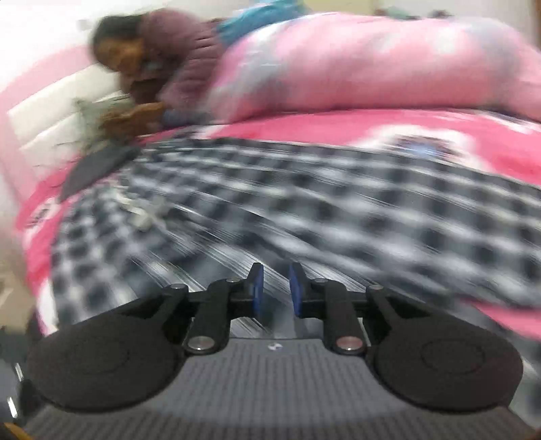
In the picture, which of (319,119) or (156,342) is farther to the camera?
(319,119)

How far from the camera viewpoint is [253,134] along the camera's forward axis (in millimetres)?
397

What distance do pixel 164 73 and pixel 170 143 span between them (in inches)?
9.25

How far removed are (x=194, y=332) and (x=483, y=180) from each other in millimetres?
281

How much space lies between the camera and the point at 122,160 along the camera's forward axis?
43.1 cm

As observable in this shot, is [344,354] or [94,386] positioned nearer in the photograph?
[94,386]

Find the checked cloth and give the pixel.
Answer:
(304,210)

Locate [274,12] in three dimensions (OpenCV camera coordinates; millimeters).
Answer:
(-3, -485, 458)

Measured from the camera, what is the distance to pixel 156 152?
1.436ft

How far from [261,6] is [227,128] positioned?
37.1 centimetres

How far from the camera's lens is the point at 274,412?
37 millimetres

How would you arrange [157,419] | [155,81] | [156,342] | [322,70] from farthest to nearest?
[155,81]
[322,70]
[156,342]
[157,419]

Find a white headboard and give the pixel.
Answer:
[51,112]

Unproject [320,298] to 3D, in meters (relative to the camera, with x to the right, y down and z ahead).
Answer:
(0.018, 0.032, 0.096)

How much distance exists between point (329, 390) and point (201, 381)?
0.088 ft

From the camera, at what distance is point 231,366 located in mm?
50

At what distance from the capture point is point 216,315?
0.073 m

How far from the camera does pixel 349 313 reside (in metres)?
0.074

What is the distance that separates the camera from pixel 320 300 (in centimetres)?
9.5
